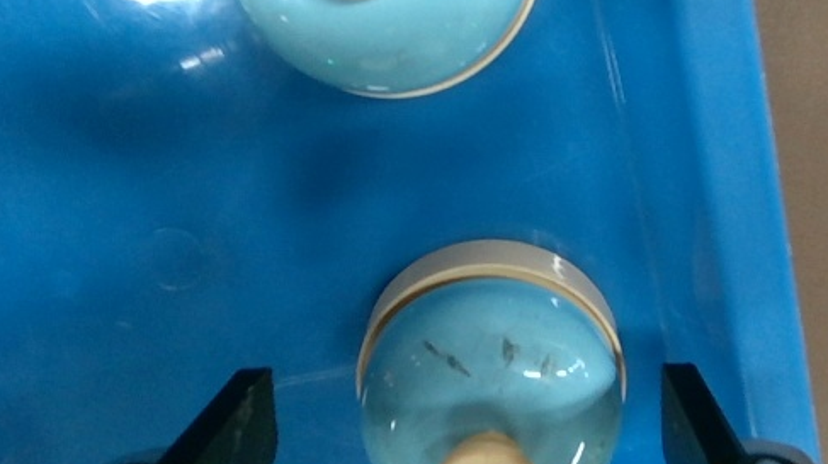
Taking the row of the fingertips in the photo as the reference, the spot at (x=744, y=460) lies below it.
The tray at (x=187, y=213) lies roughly 8cm from the fingertips.
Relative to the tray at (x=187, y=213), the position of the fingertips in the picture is lower.
